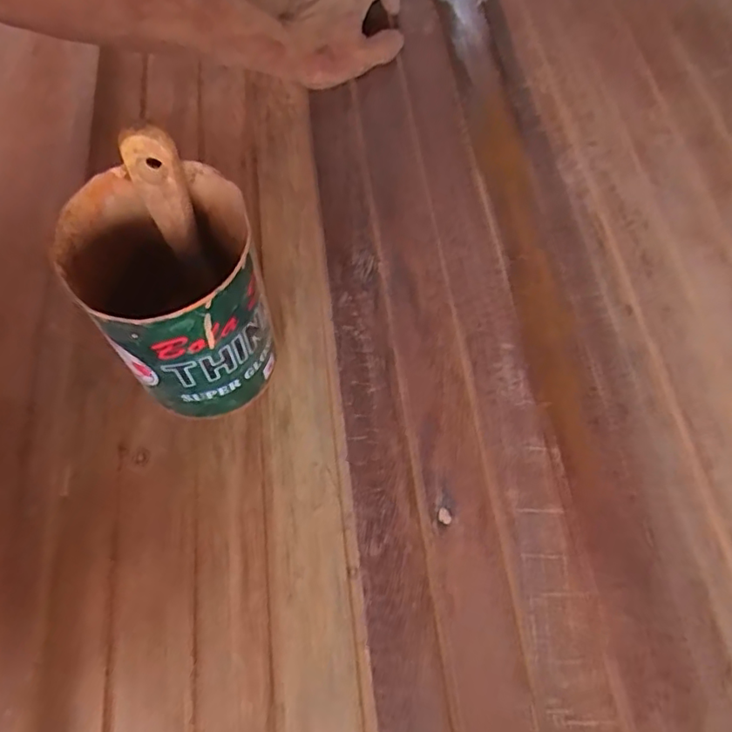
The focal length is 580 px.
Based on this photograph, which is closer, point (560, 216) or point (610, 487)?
point (610, 487)

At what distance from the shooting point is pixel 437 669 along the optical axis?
0.342 metres

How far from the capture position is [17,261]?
44.0 cm

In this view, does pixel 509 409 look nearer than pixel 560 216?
Yes

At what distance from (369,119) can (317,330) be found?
0.244 m

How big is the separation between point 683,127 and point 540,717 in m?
0.504

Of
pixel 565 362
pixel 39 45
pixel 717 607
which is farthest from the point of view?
pixel 39 45

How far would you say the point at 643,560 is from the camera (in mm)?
372

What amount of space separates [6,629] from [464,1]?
0.676 m

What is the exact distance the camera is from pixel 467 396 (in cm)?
41.7

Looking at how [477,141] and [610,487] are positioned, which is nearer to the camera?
[610,487]

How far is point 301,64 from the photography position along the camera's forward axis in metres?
0.514

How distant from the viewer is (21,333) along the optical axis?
0.412m

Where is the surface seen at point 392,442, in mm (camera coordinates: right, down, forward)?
(18, 53, 398)

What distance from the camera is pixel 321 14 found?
1.617 feet

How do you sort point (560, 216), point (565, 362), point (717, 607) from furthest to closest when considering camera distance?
point (560, 216)
point (565, 362)
point (717, 607)

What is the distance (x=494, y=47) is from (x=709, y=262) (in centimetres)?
29.3

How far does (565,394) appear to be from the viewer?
1.366ft

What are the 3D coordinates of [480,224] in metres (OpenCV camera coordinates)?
(0.096, -0.118, 0.481)

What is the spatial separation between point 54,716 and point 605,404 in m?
0.394

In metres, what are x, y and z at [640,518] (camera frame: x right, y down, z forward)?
(0.183, 0.101, 0.384)

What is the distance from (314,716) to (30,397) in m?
0.276

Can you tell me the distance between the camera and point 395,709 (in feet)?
1.090
